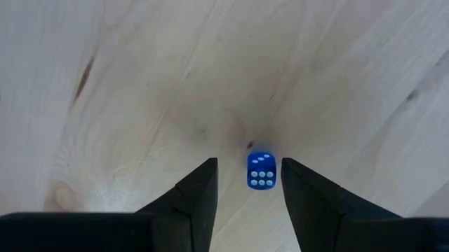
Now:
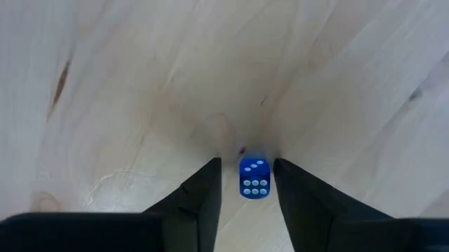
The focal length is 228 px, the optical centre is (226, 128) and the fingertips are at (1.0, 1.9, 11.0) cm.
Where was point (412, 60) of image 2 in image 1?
[409, 63]
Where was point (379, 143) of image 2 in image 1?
[378, 140]
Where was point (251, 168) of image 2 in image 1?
[258, 161]
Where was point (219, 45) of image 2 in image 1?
[232, 46]
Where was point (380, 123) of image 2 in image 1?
[379, 121]
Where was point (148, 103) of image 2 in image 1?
[163, 99]
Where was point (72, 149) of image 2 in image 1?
[90, 141]
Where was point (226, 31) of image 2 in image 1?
[239, 33]
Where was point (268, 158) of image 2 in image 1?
[274, 153]
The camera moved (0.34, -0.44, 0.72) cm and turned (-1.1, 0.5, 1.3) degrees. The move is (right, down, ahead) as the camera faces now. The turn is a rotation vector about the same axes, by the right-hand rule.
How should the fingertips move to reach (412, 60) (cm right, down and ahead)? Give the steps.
Match in image 1: (409, 63)
Lens distortion: small
With the camera's turn undone = (409, 63) rotated by (1.1, -0.5, -1.3) degrees = (405, 55)
Disparity in x = 405 - 412 = -7 px, too small to triangulate
Depth by eye: about 9.0 cm
Right of the camera = (x - centre x) * depth / focal length = (412 - 226) * 9.0 / 228 = 7.3 cm
Down from the camera = (y - centre y) * depth / focal length = (60 - 128) * 9.0 / 228 = -2.7 cm
From the fingertips = (right, down, depth) - fingertips = (7.3, -2.7, 9.0) - (1.0, 1.9, 11.0) = (6.3, -4.6, -2.0) cm
Between the fingers? no
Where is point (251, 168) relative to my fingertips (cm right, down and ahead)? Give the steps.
Match in image 1: (258, 161)
Lens distortion: small
With the camera's turn undone = (258, 161) rotated by (1.1, -0.5, -1.3) degrees = (257, 156)
Disparity in y = 156 - 168 = -12 px
Pixels from centre = 156 - 128 = 28 px
Depth = (focal length * move down - pixels from centre * move ahead) / disparity = (228 * (-0.44) - 28 * 0.72) / (-12) = (-100.32 - 20.16) / (-12) = -120.48 / (-12) = 10.0 cm
Right of the camera = (x - centre x) * depth / focal length = (251 - 226) * 10.0 / 228 = 1.1 cm
Down from the camera = (y - centre y) * depth / focal length = (168 - 128) * 10.0 / 228 = 1.8 cm
From the fingertips = (right, down, depth) - fingertips = (1.1, 1.8, 10.0) - (1.0, 1.9, 11.0) = (0.1, -0.1, -1.0) cm
Between the fingers? yes
